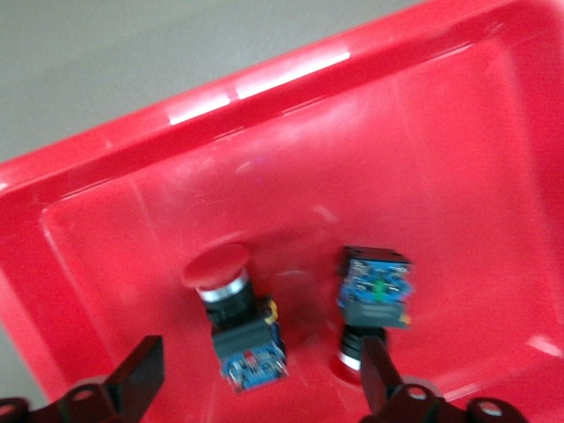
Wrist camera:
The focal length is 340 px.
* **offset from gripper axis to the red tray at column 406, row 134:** 8 centimetres to the right / 11 centimetres up
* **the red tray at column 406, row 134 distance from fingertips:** 14 centimetres
